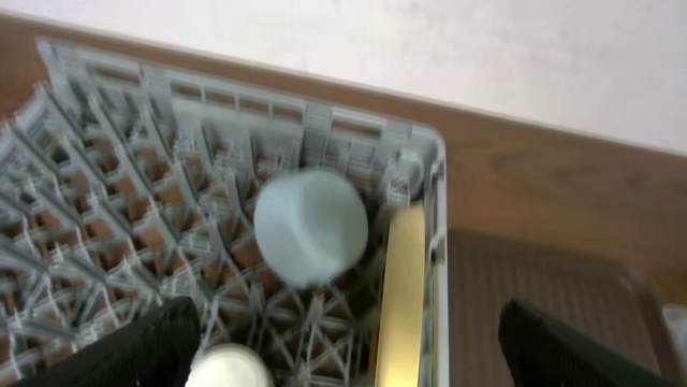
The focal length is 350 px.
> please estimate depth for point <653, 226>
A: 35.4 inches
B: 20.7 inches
B
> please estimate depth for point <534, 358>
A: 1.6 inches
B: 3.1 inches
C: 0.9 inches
B
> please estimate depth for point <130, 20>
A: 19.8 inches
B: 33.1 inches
A
